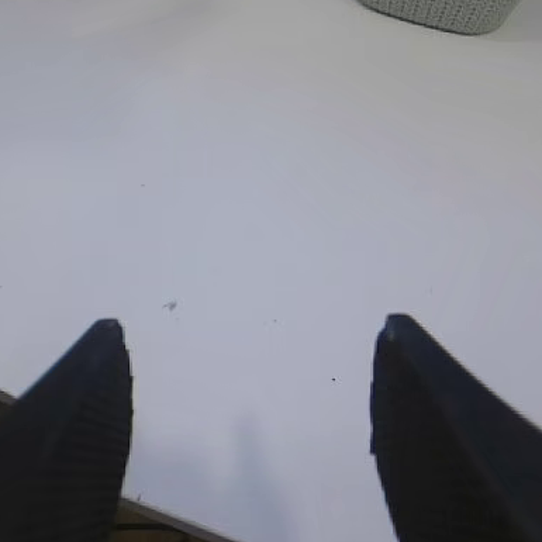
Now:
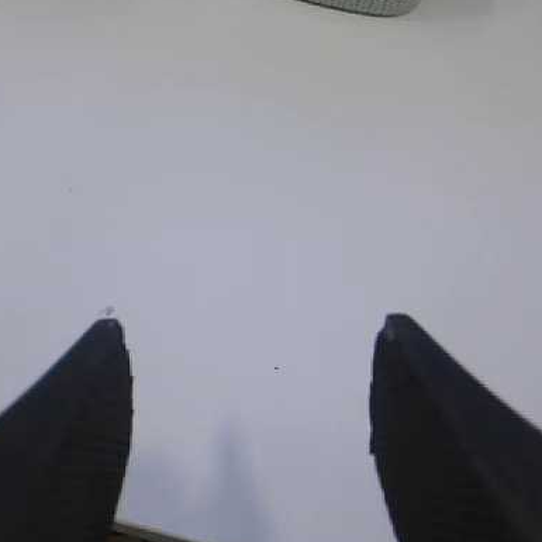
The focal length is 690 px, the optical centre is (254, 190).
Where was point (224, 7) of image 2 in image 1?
[304, 16]
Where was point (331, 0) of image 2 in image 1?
[413, 15]
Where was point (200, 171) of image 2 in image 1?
[268, 176]
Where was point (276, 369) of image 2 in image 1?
[331, 382]
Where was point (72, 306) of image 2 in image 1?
[135, 298]
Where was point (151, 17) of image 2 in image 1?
[231, 21]
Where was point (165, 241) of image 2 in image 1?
[229, 243]
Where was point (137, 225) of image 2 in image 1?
[203, 225]
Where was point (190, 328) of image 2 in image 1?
[248, 332]
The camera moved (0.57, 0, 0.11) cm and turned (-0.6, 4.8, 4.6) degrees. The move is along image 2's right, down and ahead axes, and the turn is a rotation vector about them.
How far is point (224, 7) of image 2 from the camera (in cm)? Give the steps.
Same point in image 1: (304, 16)
Lens distortion: small
Corrected for the turn = (304, 16) rotated by (0.6, -4.8, -4.6) degrees = (232, 7)
Shift in x = 232 - 224 = 8 px, too small to triangulate
Estimated depth ≈ 54.5 cm
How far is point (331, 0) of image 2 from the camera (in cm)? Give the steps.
Same point in image 1: (413, 15)
Lens distortion: small
Corrected for the turn = (413, 15) rotated by (0.6, -4.8, -4.6) degrees = (339, 0)
Shift in x = 339 - 331 = 8 px, too small to triangulate
Estimated depth ≈ 54.6 cm
